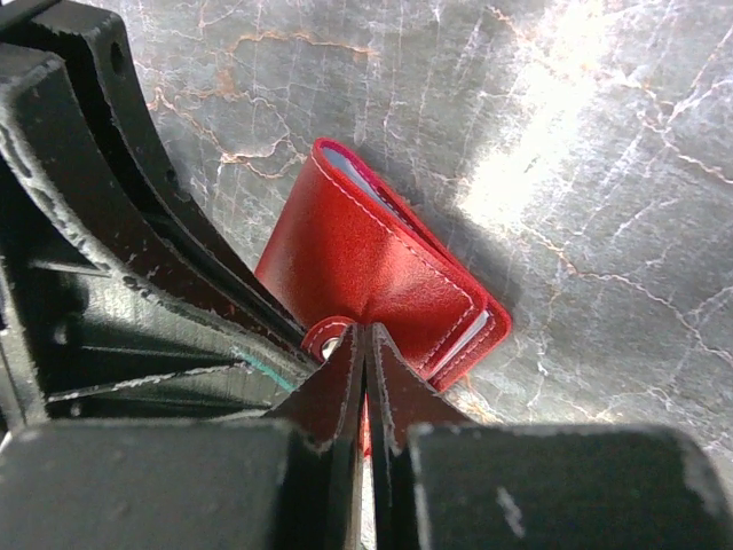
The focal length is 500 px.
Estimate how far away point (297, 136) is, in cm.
17.0
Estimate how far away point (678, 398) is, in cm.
11.8
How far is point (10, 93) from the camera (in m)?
0.08
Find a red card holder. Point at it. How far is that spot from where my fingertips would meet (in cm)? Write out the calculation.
Where the fingertips would meet: pixel (367, 333), depth: about 14.9 cm
Red card holder: pixel (357, 266), depth: about 15.1 cm
Ahead = object depth - fingertip depth = 15.1 - 14.9 = 0.2 cm
Right of the fingertips: about -0.3 cm
Down from the fingertips: about -2.0 cm
Total distance = sqrt(ahead^2 + right^2 + down^2) = sqrt(0.2^2 + (-0.3)^2 + (-2.0)^2) = 2.0 cm
